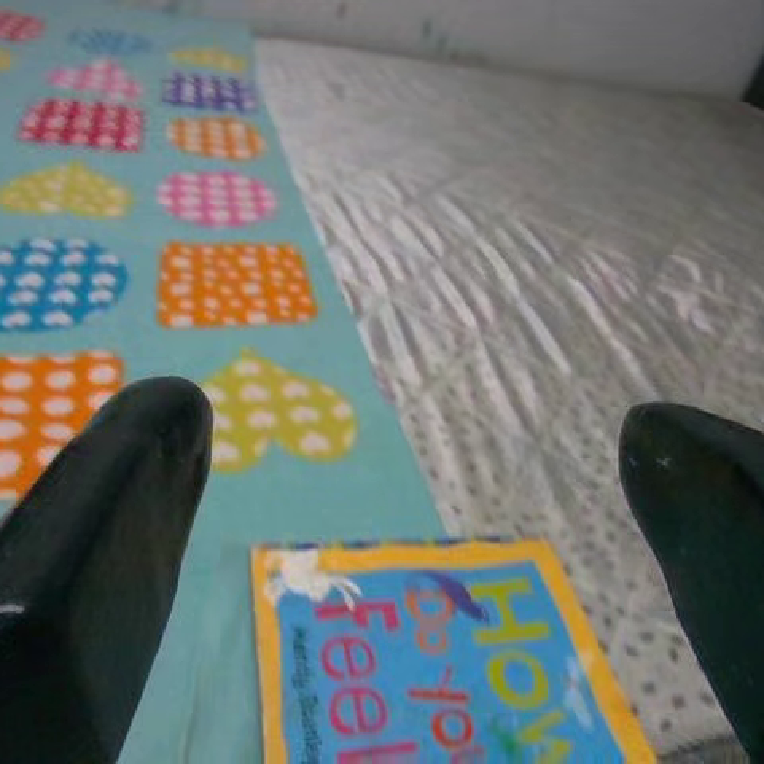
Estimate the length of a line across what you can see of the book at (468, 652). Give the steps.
Real span ≈ 18.3 cm
Endpoints: (258, 652), (602, 652)
Span in the image = 602 − 258 = 344 px
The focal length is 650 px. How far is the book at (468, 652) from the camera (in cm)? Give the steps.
Distance = focal length × real span ÷ span in the image = 650 × 18.3 ÷ 344 = 34.6 cm
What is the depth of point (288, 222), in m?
0.69
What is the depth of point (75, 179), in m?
0.67
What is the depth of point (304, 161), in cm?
81.8
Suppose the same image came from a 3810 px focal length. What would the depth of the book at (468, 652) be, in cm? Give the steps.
Distance = focal length × real span ÷ span in the image = 3810 × 18.3 ÷ 344 = 202.7 cm
